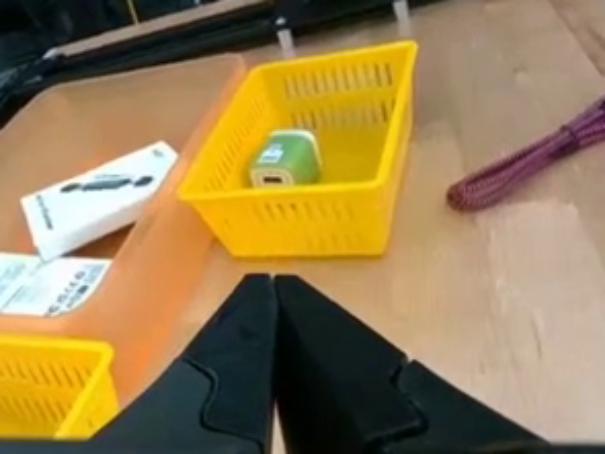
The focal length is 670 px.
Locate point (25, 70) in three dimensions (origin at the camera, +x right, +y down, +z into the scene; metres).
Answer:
(-0.323, -0.182, 0.732)

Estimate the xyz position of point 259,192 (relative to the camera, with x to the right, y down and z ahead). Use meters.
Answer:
(-0.022, -0.018, 0.333)

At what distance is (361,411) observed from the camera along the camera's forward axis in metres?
0.067

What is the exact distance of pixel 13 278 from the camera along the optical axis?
397 mm

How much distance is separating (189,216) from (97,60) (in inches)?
16.28

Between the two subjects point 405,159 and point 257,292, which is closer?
point 257,292

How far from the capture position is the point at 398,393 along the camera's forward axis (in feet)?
0.228

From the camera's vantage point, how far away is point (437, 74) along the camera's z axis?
49.6cm

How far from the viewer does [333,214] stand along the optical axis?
33.6 centimetres

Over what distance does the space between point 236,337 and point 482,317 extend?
24.5 centimetres

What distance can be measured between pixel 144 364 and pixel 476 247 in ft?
0.575

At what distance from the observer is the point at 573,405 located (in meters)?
0.266

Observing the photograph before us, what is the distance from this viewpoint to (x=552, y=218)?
1.144 feet

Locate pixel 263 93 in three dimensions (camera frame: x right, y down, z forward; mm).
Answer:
(-28, -91, 453)

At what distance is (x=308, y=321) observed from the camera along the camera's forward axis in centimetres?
8.9

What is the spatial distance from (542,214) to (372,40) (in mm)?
279

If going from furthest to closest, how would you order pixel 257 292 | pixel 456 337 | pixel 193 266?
pixel 193 266 → pixel 456 337 → pixel 257 292

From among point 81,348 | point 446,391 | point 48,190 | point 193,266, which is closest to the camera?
point 446,391

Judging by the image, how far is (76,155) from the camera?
0.522 m

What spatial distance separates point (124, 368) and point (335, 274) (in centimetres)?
11.8

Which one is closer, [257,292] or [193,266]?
[257,292]

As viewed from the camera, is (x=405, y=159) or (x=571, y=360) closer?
(x=571, y=360)

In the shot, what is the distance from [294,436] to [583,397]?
0.204 m
